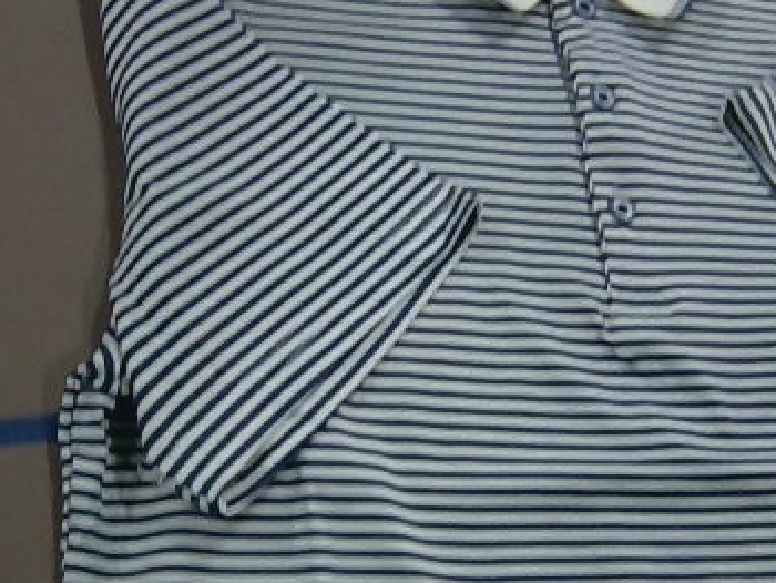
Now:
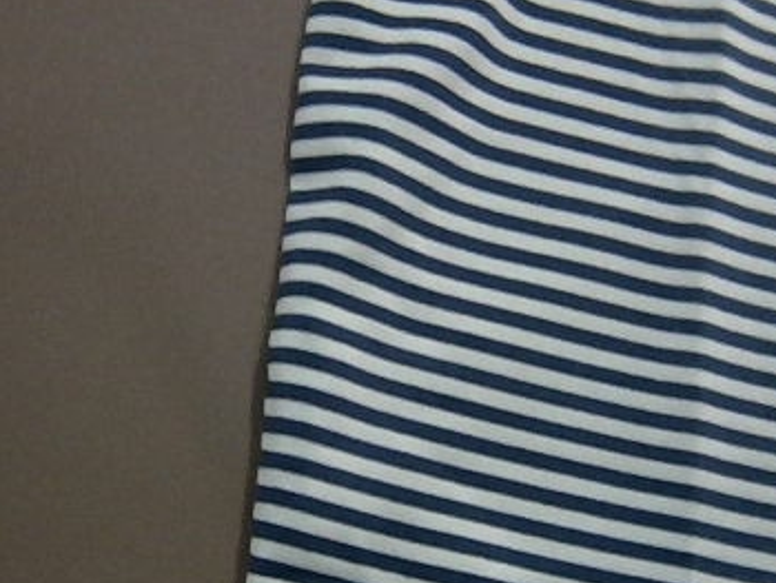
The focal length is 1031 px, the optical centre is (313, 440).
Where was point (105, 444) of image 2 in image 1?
out of view
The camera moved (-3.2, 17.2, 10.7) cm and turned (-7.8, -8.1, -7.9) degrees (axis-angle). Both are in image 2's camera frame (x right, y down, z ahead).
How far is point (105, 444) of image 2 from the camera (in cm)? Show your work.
In image 1: out of view, so can't triangulate
Depth by eye ≈ 19.6 cm
